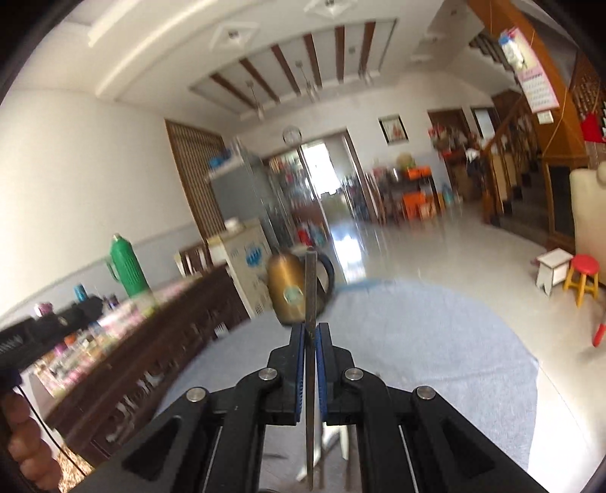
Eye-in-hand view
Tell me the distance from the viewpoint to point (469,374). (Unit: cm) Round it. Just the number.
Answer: 30
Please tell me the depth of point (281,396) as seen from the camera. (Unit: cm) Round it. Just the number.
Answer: 8
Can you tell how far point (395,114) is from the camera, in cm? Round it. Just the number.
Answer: 371
